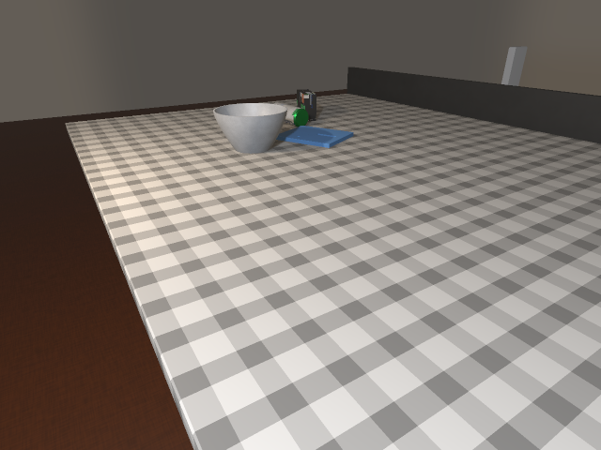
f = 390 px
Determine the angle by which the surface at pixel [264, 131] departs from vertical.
24 deg
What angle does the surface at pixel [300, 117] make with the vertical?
1 deg
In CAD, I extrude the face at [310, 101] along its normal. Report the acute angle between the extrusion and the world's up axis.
90 deg
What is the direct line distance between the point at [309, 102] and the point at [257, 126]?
39.3 cm
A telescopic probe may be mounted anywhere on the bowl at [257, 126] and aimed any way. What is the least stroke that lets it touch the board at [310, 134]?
4.1 cm
